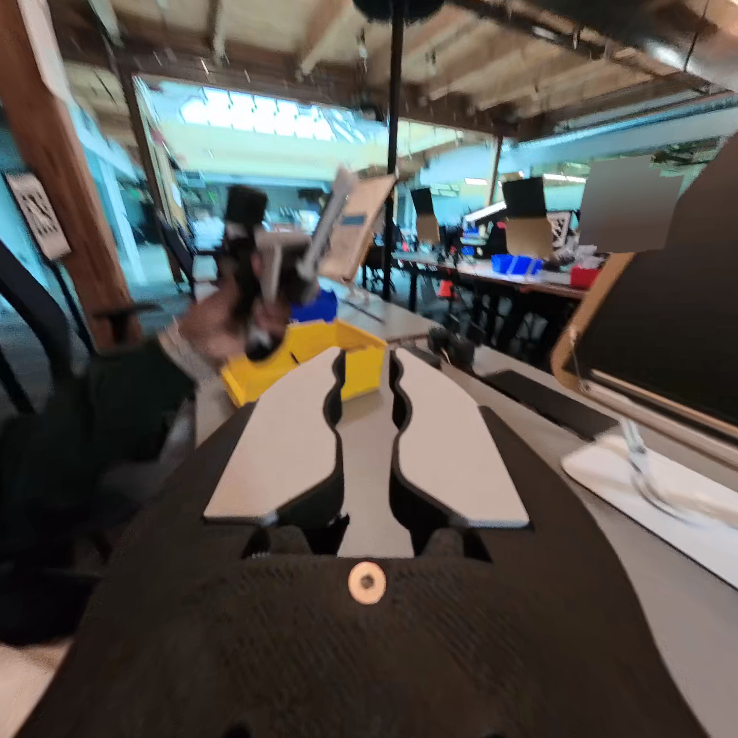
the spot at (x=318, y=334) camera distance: 76 cm.
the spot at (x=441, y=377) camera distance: 11 cm.
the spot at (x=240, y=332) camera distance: 33 cm.
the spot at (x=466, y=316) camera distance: 356 cm.
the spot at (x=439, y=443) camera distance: 8 cm.
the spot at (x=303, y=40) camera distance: 447 cm.
